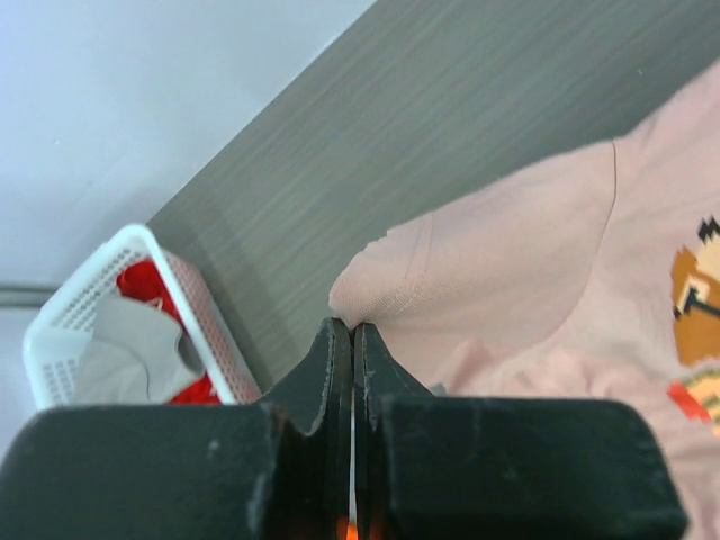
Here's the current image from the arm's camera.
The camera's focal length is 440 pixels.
Q1. Point [179, 201] closer than 90 cm to the lens? (Y/N)
A1. Y

Q2. In this picture, how far from the camera is point [496, 159]? Round it.
A2. about 45 cm

Q3. Work out how far point [567, 329] is from the camera's viewpoint. Round it.
A3. about 39 cm

